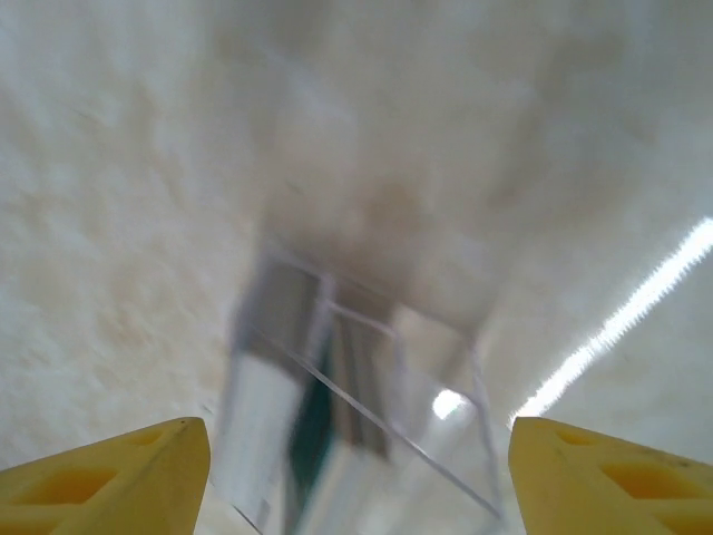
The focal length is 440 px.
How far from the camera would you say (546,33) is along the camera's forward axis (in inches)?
4.68

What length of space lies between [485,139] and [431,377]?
96 millimetres

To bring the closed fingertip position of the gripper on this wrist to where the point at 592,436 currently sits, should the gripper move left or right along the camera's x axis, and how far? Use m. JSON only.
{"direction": "right", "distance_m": 0.042}

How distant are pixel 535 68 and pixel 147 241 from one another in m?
0.19

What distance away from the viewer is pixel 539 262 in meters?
0.14

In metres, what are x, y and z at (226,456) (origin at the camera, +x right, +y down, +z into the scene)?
(-0.049, 0.070, 0.166)

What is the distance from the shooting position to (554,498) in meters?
0.07

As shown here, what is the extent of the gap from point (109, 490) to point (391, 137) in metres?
0.12

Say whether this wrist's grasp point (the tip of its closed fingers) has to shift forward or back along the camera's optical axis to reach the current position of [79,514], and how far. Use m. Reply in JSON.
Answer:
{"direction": "back", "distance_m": 0.036}

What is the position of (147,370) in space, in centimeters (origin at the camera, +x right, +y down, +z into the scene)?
(-12.8, 6.0, 26.7)

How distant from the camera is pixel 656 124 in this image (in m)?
0.12

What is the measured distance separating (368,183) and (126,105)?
0.12m

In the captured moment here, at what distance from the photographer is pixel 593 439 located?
7.7 centimetres

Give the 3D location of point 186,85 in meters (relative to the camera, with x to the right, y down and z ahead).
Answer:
(-0.068, -0.075, 0.174)

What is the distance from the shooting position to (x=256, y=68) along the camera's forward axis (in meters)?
0.16

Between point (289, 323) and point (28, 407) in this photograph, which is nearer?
point (289, 323)

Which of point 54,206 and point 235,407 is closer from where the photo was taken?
point 235,407

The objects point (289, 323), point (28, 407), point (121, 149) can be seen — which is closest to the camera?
point (289, 323)

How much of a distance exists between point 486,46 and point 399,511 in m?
0.21

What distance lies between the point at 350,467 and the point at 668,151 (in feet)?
0.41

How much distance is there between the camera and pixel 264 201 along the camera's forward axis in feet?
0.59

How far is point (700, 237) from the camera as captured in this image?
123 millimetres

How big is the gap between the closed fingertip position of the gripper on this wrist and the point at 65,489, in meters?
0.05

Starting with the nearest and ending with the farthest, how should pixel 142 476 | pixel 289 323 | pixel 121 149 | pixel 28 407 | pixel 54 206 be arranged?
pixel 142 476 → pixel 289 323 → pixel 121 149 → pixel 54 206 → pixel 28 407

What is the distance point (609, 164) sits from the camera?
12.5cm

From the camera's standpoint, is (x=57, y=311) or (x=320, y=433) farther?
(x=57, y=311)

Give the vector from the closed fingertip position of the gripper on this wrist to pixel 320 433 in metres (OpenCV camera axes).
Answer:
(-0.012, 0.014, 0.041)
